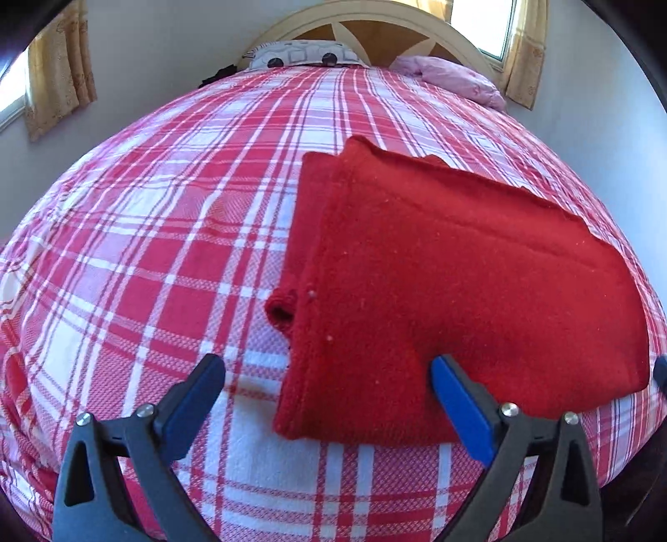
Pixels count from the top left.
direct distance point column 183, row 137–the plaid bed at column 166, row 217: 20.9 centimetres
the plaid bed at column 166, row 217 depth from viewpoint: 17.3 centimetres
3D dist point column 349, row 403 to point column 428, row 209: 14.5 centimetres
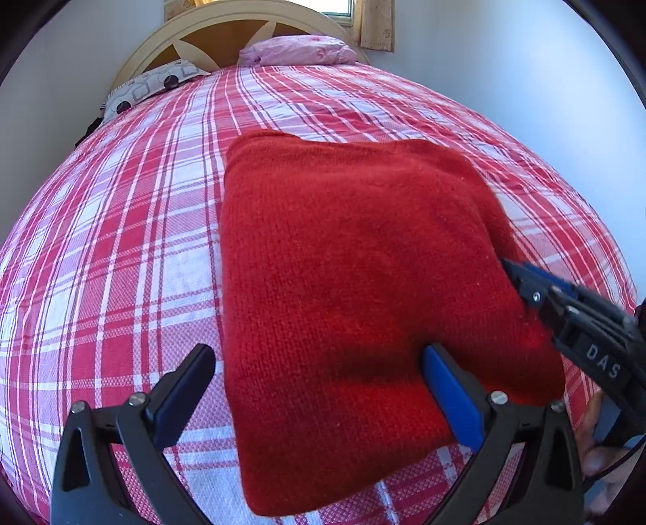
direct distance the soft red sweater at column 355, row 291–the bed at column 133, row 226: 23.7 centimetres
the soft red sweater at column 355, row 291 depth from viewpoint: 10.4 centimetres
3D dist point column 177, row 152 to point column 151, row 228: 17.9 centimetres
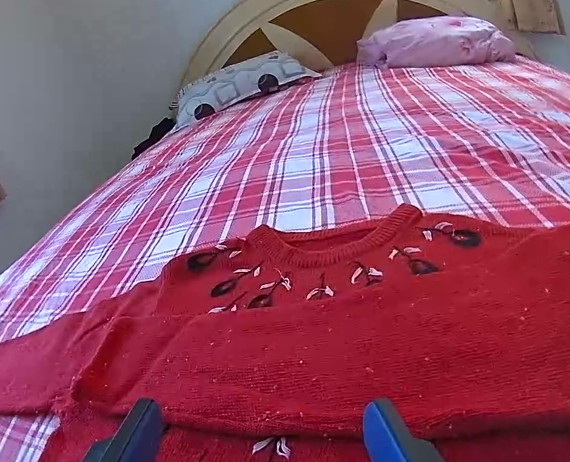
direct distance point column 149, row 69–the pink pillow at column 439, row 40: 151.1 centimetres
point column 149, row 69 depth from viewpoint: 189.6 centimetres
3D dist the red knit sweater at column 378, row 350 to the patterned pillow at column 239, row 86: 138.2 centimetres
